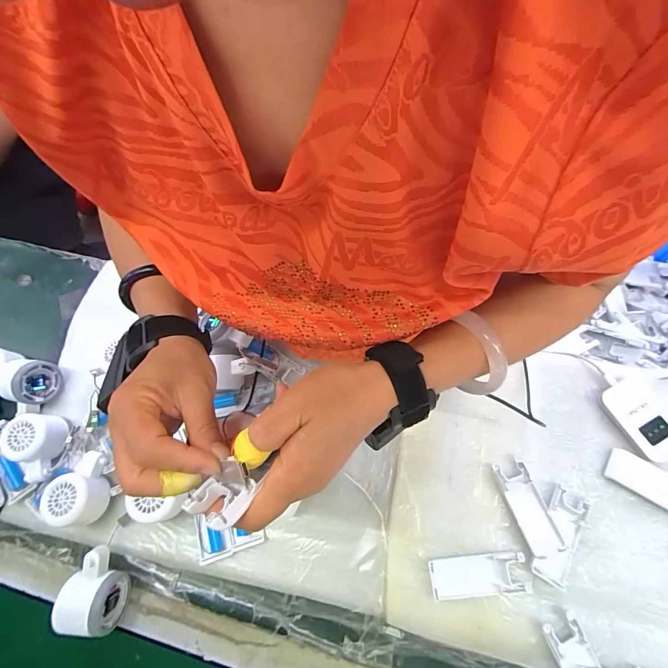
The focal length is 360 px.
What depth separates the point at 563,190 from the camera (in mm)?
151

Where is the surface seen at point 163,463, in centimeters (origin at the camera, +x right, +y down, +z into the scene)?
(-10.0, 7.6, 21.3)

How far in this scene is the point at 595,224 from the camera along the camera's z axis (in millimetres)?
156

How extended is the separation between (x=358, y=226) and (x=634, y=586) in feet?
1.698

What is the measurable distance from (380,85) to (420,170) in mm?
42

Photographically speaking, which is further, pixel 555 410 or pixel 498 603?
pixel 555 410

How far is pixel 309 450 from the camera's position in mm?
209

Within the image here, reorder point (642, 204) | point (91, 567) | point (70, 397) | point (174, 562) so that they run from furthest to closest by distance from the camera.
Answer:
point (70, 397), point (174, 562), point (91, 567), point (642, 204)

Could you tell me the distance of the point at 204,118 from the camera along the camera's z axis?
0.577 feet

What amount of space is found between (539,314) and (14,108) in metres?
0.340

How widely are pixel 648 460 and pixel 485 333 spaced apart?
14.25 inches

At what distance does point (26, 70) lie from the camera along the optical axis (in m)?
0.176

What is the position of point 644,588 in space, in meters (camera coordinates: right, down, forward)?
(0.349, 0.285, 0.408)

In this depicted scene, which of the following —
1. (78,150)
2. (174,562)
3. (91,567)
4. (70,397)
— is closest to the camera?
(78,150)

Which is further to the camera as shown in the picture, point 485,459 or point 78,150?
point 485,459

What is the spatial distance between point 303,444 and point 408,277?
117 mm

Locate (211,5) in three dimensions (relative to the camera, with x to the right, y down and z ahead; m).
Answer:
(-0.050, -0.133, 0.147)

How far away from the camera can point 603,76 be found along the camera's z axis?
0.129 meters

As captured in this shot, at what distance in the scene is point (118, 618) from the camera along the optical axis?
16.39 inches

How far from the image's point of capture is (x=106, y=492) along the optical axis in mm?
450

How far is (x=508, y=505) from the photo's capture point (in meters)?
0.433

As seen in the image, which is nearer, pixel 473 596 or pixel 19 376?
pixel 473 596

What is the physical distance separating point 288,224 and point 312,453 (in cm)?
14.0
